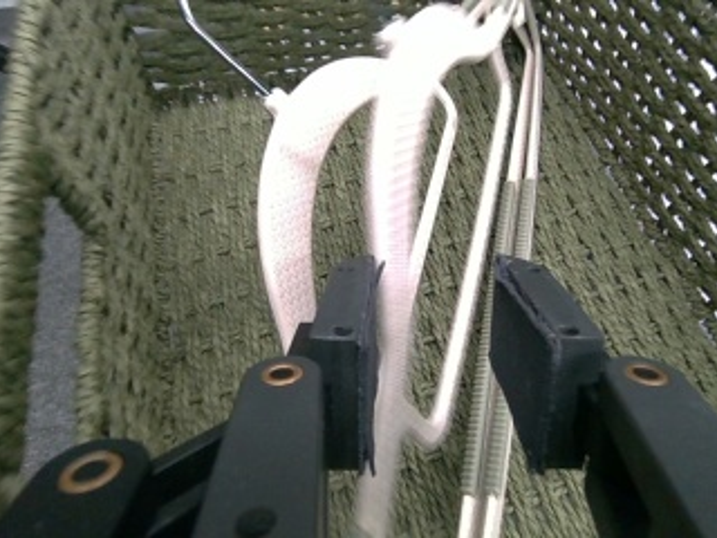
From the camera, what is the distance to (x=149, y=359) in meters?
0.20

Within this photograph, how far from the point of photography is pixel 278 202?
0.13m

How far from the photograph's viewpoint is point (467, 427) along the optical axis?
0.20 meters

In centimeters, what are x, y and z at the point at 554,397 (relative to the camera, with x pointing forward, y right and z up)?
(7.5, 3.1, -2.0)

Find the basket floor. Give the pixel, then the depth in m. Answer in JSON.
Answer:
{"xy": [552, 236], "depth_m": 0.248}

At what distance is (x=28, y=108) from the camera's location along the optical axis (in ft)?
0.44

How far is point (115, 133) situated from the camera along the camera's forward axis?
20.8 centimetres

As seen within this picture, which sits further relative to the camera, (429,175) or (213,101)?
(213,101)

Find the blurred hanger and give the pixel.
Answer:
[393, 225]

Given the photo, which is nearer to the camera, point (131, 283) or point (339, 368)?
point (339, 368)

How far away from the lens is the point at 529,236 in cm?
24.6

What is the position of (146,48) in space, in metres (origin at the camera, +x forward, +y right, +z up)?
(0.266, -0.113, 0.118)

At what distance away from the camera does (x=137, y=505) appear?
5.7 cm

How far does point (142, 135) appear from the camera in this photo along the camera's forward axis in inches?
9.99

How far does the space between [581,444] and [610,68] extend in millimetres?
249

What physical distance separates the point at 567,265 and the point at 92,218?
0.21 metres

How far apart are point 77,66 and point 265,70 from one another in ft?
0.43

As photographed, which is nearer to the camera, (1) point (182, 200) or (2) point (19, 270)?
(2) point (19, 270)

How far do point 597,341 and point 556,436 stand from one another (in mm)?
17
